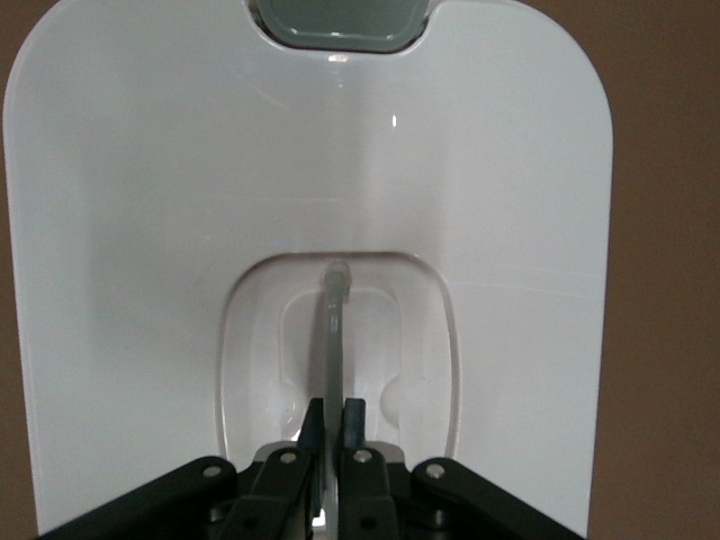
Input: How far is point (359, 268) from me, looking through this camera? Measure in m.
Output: 0.207 m
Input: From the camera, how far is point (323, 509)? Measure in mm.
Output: 140 mm
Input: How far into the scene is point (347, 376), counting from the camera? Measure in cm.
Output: 20.3 cm
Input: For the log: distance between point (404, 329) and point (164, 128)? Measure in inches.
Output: 5.4 in
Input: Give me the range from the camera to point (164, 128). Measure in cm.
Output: 18.0 cm
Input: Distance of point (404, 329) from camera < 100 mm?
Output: no
